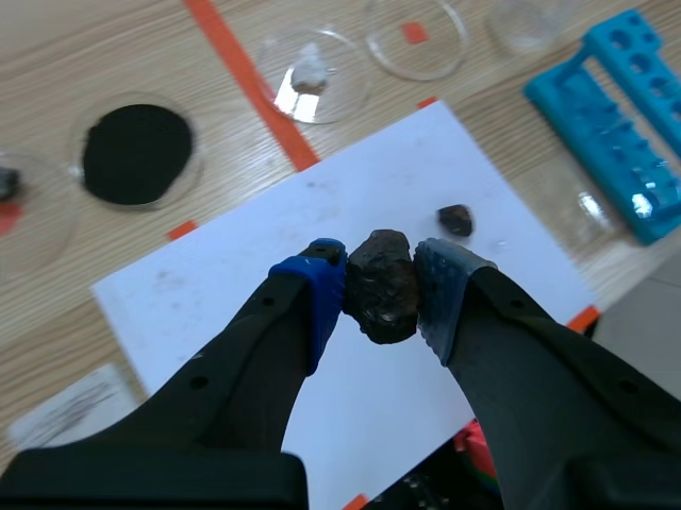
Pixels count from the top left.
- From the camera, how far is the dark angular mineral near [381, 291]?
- The depth is 5.0 inches.
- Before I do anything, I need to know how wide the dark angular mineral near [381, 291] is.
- 0.9 inches
